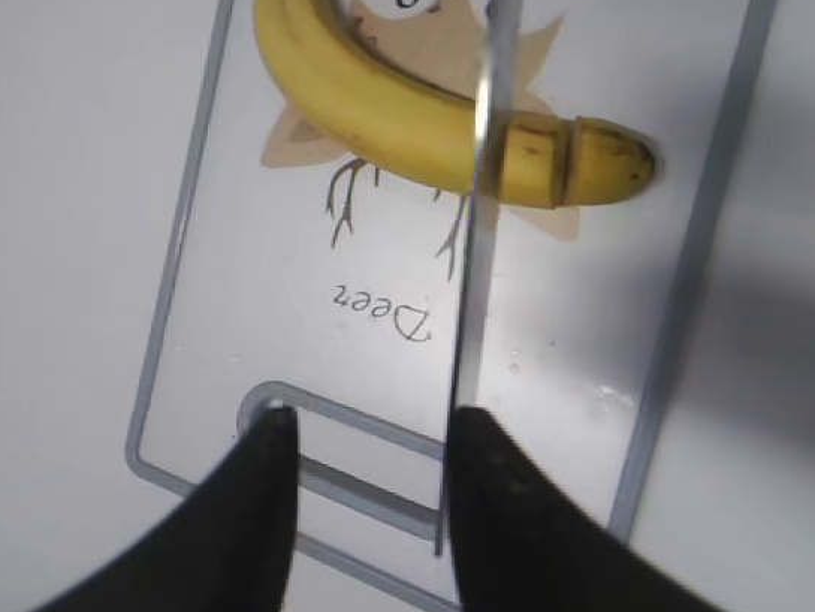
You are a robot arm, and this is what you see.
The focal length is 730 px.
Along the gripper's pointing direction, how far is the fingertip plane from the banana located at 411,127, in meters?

0.166m from the fingertips.

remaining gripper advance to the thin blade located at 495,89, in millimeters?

Close to 193mm.

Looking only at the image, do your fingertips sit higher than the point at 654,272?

No.

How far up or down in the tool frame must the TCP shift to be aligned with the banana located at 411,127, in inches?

You'd move 1.0in up.

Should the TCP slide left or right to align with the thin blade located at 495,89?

Right, that's it.

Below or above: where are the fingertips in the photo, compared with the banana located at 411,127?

In the photo, the fingertips are below the banana located at 411,127.

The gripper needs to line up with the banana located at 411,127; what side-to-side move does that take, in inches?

Roughly 0.6in right.

